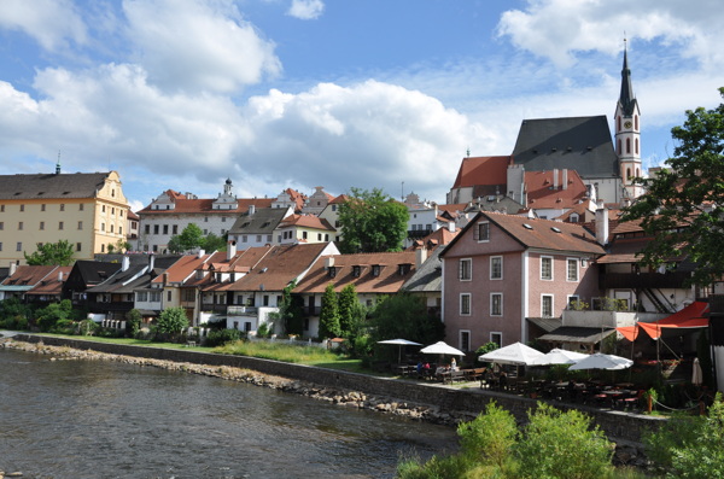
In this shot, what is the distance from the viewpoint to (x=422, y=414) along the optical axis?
1203 inches

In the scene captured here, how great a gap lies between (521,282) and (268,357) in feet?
61.2

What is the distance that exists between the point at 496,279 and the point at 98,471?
2470 centimetres

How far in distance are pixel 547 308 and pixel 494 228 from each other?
562cm

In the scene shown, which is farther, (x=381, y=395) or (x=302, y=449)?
(x=381, y=395)

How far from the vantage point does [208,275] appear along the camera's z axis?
6469 centimetres

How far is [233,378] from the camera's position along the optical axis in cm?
4338

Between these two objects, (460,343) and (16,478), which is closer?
(16,478)

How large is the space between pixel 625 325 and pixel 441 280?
46.0 feet

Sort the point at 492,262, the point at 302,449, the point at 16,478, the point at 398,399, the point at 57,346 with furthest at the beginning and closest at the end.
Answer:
the point at 57,346 → the point at 492,262 → the point at 398,399 → the point at 302,449 → the point at 16,478

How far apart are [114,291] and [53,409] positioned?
40572 millimetres

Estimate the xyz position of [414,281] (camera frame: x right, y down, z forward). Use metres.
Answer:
(3.78, 3.04, 47.12)

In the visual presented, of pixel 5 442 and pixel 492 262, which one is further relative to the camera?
pixel 492 262

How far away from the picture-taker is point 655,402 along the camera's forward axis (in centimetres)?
2486

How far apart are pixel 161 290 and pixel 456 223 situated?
1392 inches

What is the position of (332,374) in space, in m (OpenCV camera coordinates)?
(-1.73, 7.90, 38.22)

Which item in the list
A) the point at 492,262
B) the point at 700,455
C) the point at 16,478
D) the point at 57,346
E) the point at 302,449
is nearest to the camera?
the point at 700,455

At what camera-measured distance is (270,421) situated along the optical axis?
2978cm

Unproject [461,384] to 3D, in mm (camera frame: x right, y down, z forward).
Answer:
(5021, 7303, 32969)

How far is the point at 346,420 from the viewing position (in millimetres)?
30109

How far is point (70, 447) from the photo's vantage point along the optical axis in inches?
961

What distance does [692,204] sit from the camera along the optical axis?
26.8 metres

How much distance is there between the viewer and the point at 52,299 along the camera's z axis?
3083 inches
